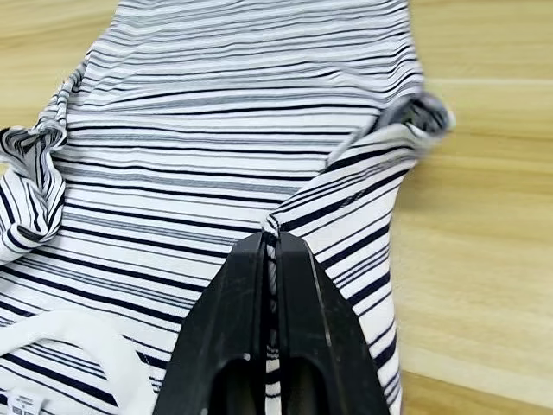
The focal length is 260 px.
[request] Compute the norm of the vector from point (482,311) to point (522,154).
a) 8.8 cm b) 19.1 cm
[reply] a
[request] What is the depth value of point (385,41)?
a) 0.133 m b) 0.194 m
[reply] b
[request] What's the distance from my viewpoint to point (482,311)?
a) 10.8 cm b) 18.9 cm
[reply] a
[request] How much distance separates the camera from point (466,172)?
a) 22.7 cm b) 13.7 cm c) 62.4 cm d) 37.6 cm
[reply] b
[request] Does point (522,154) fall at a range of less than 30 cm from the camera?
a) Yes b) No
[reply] a
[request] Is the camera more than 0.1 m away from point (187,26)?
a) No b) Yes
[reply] b
